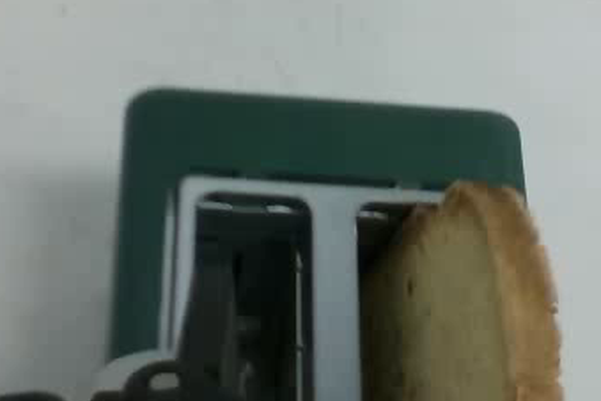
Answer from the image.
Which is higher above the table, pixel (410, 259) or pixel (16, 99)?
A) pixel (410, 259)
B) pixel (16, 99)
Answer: A
